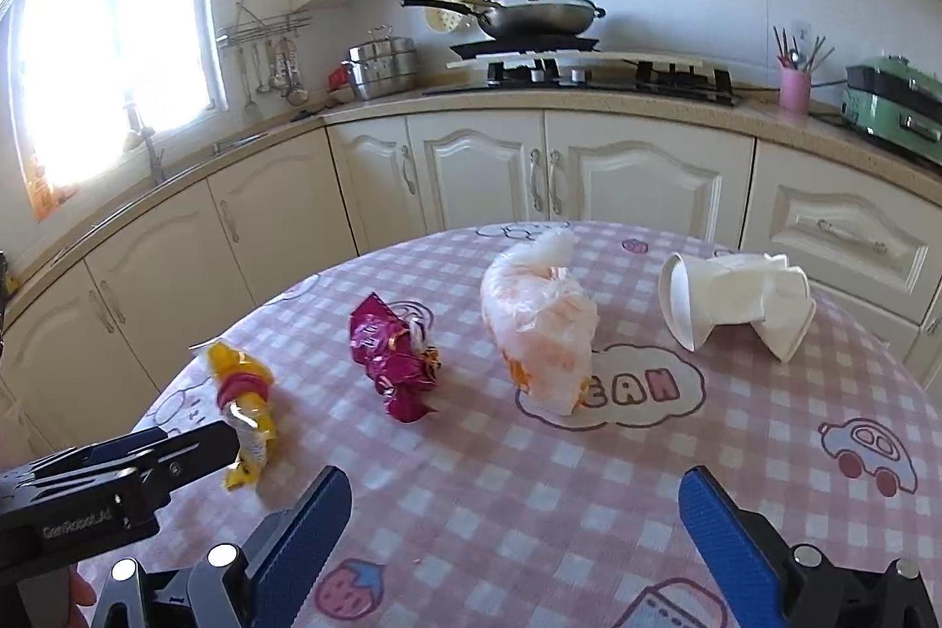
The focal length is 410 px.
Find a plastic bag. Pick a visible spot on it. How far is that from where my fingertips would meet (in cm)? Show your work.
Where the fingertips would meet: pixel (516, 468), depth ≈ 12.9 cm
Plastic bag: pixel (541, 320), depth ≈ 16.8 cm
Forward = object depth - fingertip depth = 16.8 - 12.9 = 3.9 cm
Right of the fingertips ≈ 1.1 cm
Down from the fingertips ≈ -5.1 cm
Distance = √(forward² + right² + down²) = √(3.9² + 1.1² + (-5.1)²) = 6.5 cm
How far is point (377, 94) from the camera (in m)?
1.273
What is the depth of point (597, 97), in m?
0.622
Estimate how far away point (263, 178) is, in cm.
98.0
